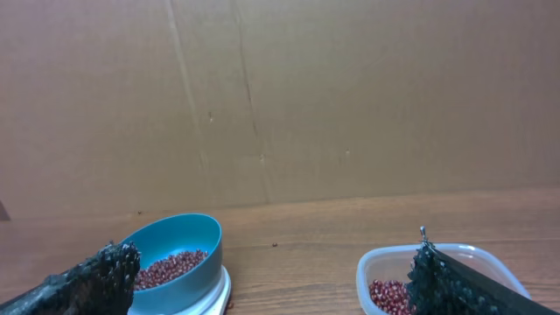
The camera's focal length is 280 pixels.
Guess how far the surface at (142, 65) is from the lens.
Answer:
About 0.627 m.
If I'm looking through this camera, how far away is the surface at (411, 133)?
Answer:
That's 0.581 m.
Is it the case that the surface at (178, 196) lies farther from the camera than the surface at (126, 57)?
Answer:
Yes
